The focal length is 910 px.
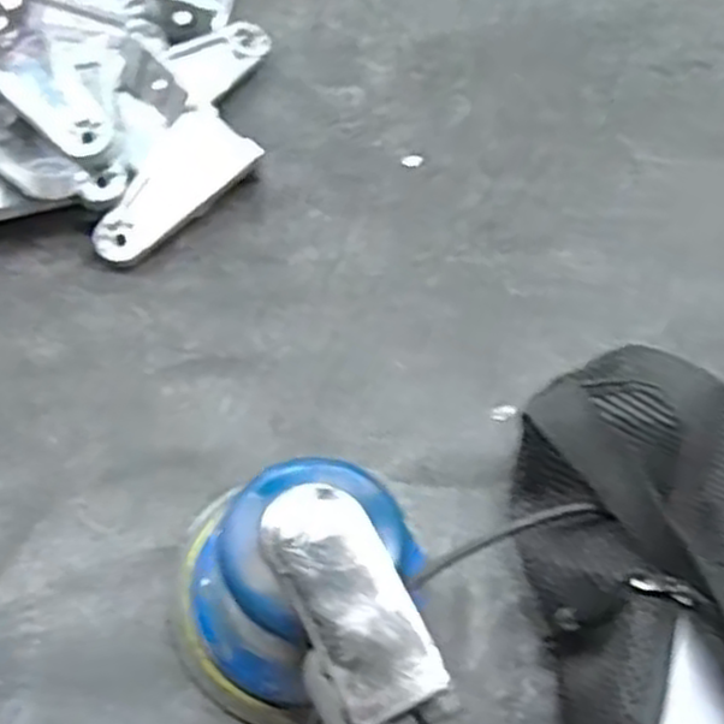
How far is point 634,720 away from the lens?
13.15 inches

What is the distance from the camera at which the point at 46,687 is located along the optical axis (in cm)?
36.7

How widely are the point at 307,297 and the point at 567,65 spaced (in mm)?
230

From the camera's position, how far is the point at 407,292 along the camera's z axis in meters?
0.488

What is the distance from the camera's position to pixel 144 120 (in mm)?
503

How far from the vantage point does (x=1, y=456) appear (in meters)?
0.417

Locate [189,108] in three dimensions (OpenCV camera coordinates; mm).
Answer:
(-90, -128, 491)

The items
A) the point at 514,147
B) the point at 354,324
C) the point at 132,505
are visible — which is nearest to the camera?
the point at 132,505

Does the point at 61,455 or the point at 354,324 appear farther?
the point at 354,324

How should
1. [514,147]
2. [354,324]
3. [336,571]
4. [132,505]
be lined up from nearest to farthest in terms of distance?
1. [336,571]
2. [132,505]
3. [354,324]
4. [514,147]

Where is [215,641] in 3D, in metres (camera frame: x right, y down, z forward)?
(-0.060, 0.114, 0.355)

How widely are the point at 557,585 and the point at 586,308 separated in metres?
0.166

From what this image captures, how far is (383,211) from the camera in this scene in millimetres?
513

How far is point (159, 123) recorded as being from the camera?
0.501 metres

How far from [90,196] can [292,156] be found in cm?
11.4

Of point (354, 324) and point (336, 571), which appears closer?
point (336, 571)

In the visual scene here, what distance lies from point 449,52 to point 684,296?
20.9cm

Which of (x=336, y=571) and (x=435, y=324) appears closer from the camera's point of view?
(x=336, y=571)

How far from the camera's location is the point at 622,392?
38.4 cm

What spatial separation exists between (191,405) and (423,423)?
0.114m

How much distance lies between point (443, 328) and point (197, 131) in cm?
16.3

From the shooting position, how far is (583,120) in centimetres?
55.9

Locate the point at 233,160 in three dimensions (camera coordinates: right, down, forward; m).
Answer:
(-0.067, -0.101, 0.489)
